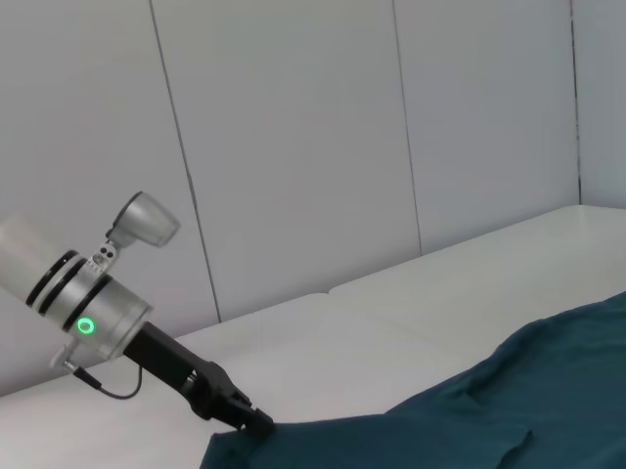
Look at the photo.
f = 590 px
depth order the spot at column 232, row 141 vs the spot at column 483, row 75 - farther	The spot at column 483, row 75.
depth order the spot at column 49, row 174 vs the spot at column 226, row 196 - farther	The spot at column 226, row 196.
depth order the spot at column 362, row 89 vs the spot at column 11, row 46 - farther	The spot at column 362, row 89.
